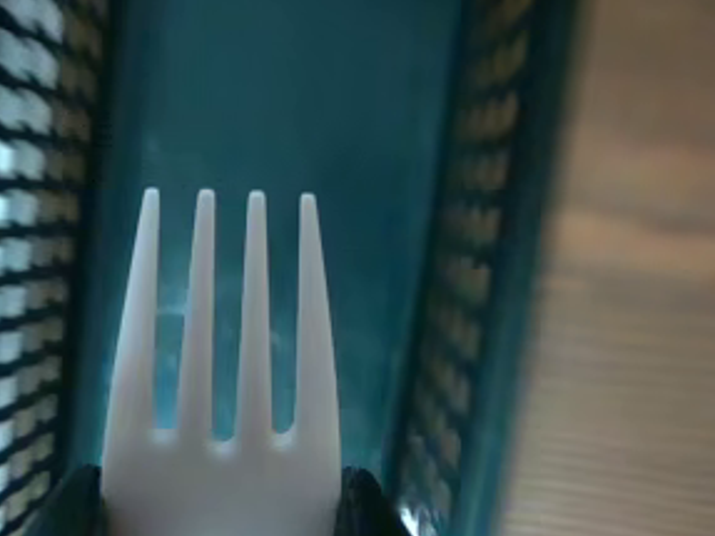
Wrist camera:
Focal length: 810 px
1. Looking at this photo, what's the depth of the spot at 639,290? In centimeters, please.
The depth is 25.6 cm.
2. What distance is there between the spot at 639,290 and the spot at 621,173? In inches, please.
approx 1.4 in
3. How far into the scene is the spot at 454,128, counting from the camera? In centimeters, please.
Roughly 23.9 cm from the viewpoint.
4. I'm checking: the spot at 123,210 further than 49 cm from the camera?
No
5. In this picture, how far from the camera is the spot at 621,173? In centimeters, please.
Around 25.2 cm.
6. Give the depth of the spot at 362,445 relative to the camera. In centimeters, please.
25.5 cm, roughly.
